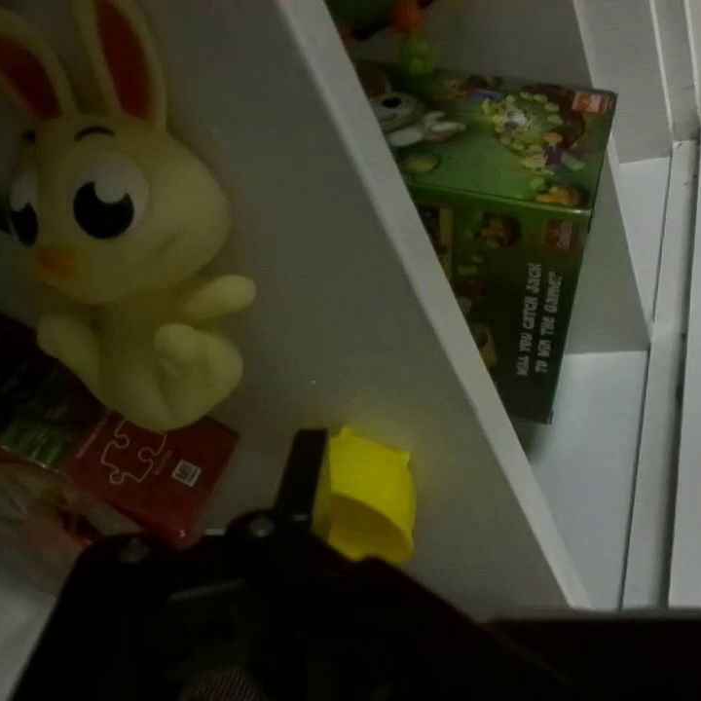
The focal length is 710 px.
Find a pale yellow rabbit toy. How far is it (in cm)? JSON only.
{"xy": [142, 224], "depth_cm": 18.1}
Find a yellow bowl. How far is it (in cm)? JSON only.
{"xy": [371, 487], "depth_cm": 26.5}
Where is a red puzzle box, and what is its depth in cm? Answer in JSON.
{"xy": [152, 467], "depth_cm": 29.6}
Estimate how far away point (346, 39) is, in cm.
42.7
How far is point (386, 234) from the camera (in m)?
0.203
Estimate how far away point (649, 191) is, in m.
0.716
